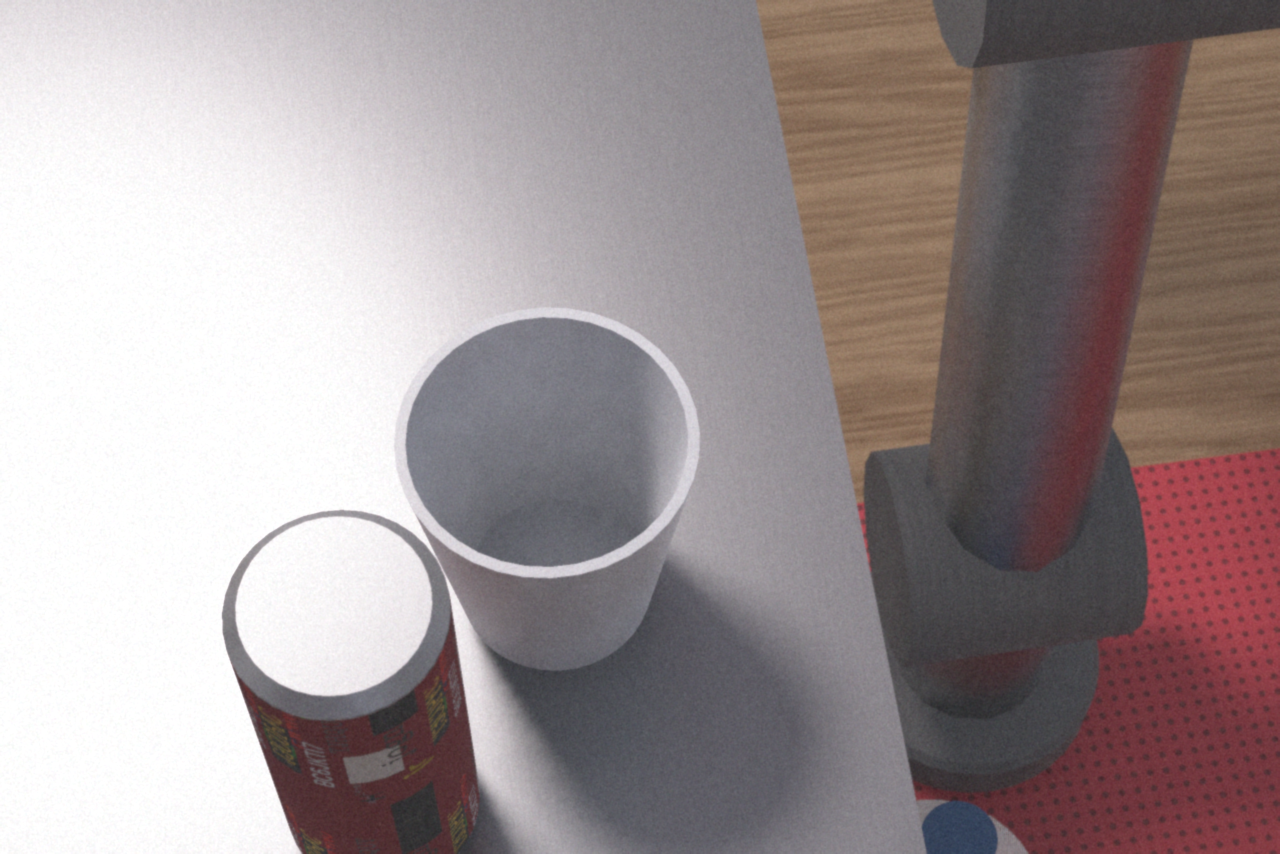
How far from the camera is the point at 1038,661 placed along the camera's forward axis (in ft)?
4.11

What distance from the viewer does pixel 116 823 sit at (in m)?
0.70

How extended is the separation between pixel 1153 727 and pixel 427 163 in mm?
671

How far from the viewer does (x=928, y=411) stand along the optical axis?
219.5cm

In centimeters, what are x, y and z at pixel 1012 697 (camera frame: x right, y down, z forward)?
(18.8, 13.7, 128.0)

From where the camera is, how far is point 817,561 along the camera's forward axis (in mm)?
736

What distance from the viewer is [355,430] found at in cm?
75.6

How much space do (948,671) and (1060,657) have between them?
8.7cm

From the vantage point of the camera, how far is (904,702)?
1.30m

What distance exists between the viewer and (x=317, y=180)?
798 millimetres

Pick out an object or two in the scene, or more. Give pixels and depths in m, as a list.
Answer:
- cup (549, 478): 0.732 m

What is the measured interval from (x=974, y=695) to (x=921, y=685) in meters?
0.03

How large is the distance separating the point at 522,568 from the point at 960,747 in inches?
27.13

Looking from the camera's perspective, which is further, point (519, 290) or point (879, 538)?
point (879, 538)

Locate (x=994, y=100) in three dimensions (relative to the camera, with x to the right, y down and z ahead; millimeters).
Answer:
(131, -120, 935)

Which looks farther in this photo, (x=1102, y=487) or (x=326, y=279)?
(x=1102, y=487)

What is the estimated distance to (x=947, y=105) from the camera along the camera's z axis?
7.703 ft

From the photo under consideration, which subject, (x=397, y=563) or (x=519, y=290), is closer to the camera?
(x=397, y=563)
